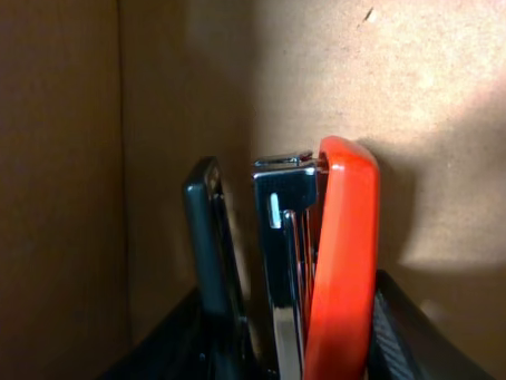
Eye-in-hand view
can u tell if the container at (465, 111) is left or right of gripper
Reply in plain English. Right for the container at (465, 111).
In the wrist camera image, what side-to-side and up-down translation aligns the tool tip with the red stapler at (341, 256), in millimetres? Roughly is fine. Reply in plain English. Move the gripper 13 mm to the right and 24 mm up.
How far must I push the gripper forward so the fingertips line up with the container at (465, 111), in millimetres? Roughly is fine. Reply in plain English. 24 mm forward.
So how far away from us is the red stapler at (341, 256) in this picture, in millimetres? Roughly is fine. Reply in plain English. The depth is 76 mm.
